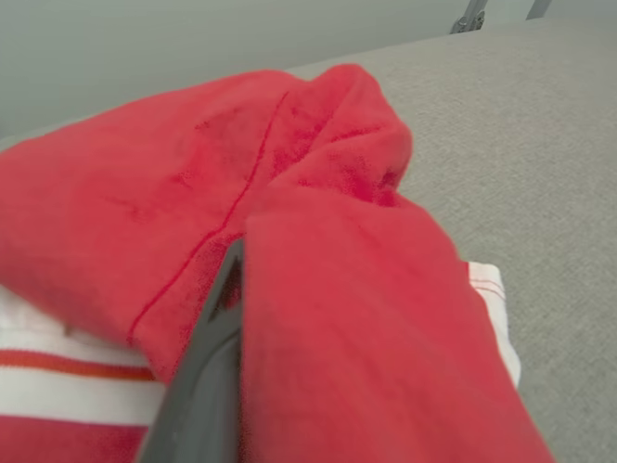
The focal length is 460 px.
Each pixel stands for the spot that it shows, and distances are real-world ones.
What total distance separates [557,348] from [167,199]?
0.209m

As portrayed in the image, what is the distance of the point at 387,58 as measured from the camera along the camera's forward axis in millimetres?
453

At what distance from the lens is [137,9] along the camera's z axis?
0.552 metres

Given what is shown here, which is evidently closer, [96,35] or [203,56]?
[96,35]

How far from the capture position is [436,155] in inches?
12.96

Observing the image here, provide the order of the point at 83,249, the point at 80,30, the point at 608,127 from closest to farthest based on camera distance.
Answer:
the point at 83,249 < the point at 608,127 < the point at 80,30

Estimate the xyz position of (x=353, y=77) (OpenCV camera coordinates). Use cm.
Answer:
(1.2, -4.3, 12.6)

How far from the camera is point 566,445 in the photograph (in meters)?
0.196

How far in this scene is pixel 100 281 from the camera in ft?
0.291

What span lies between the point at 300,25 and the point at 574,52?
41.8cm

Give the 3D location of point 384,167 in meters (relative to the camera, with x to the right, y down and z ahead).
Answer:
(0.017, -0.015, 0.107)

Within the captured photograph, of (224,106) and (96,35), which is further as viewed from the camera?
(96,35)

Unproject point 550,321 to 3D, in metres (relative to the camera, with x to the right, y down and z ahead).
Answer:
(0.122, 0.046, 0.240)

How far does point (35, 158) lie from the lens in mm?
110

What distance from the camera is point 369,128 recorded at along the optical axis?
0.372 ft

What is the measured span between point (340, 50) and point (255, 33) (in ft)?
0.748

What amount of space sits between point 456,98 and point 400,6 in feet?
2.021

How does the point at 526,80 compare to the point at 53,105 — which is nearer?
the point at 526,80

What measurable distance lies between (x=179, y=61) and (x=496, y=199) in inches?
20.27

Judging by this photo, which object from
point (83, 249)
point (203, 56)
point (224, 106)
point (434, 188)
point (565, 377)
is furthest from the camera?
point (203, 56)

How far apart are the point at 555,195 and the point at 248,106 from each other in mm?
273

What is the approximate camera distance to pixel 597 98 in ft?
1.466

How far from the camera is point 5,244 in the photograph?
3.77 inches
